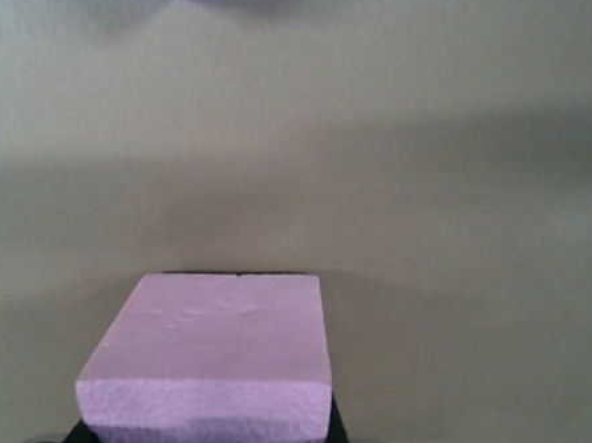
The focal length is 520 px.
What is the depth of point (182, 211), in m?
0.173
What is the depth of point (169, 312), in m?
0.151
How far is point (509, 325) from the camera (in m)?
0.185
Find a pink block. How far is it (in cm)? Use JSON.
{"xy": [203, 390], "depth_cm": 11.9}
